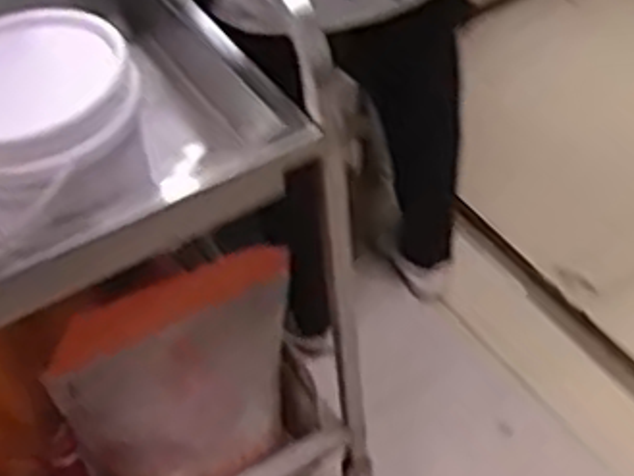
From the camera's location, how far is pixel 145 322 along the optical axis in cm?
129.1

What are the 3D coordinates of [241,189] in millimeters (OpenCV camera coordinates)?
(-76, -48, 1098)

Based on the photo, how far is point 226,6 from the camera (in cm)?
140.1

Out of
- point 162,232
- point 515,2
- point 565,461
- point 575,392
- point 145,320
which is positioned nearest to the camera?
point 162,232

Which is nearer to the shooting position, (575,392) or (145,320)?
(145,320)

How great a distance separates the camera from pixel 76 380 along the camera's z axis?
51.38 inches

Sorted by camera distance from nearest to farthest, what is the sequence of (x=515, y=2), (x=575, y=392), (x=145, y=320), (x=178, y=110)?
(x=145, y=320)
(x=178, y=110)
(x=575, y=392)
(x=515, y=2)

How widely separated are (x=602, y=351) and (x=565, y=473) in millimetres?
313

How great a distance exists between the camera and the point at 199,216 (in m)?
1.099

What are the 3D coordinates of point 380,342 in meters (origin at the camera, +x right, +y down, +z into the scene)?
(0.106, 0.174, 1.810)

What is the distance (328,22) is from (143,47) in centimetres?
23.4

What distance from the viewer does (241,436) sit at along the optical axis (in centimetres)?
144.6

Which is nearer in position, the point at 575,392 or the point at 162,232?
the point at 162,232

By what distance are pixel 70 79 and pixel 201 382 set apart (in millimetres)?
499

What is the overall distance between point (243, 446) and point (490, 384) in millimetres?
591

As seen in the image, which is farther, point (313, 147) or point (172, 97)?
point (172, 97)

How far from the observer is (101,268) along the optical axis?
1072 mm

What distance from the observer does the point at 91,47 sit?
103.6 centimetres

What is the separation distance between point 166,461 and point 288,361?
0.209 meters

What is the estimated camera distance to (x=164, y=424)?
1.397 meters

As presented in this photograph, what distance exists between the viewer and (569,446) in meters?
1.779

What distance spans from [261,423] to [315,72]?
0.535 m

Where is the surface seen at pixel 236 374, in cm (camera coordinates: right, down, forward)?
(-10.4, 17.6, 138.9)
